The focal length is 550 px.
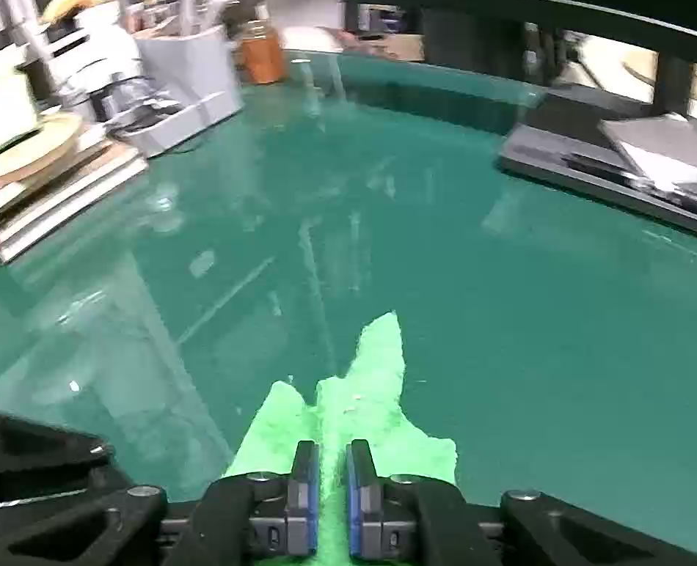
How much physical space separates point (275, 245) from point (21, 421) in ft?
0.709

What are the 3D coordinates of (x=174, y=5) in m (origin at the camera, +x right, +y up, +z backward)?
(-0.155, 0.256, -0.434)

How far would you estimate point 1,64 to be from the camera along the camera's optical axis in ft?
1.239

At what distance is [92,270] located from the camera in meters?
0.348

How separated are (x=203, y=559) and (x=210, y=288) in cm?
26.3

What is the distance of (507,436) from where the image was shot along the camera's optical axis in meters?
0.224

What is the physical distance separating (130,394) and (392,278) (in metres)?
0.157

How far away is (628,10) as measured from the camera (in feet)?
0.935

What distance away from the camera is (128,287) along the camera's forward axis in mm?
329

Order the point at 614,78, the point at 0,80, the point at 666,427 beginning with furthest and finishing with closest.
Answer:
the point at 614,78, the point at 0,80, the point at 666,427

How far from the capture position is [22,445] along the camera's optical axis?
0.138m

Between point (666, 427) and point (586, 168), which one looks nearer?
point (666, 427)

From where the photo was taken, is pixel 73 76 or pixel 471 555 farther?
pixel 73 76

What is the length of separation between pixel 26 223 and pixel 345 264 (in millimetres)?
257

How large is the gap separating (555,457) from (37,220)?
1.301 ft

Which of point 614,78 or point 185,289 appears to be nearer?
point 185,289

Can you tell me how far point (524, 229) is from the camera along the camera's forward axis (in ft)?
1.073

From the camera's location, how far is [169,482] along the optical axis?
0.734 feet

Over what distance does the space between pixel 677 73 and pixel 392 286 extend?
29.2 cm

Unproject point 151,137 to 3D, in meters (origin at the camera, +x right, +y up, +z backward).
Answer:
(-0.172, 0.130, -0.448)

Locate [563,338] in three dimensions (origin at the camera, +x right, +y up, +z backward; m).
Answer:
(0.108, -0.027, -0.260)

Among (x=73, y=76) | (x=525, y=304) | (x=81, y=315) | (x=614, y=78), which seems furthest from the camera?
(x=614, y=78)

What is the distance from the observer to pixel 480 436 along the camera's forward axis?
225 millimetres
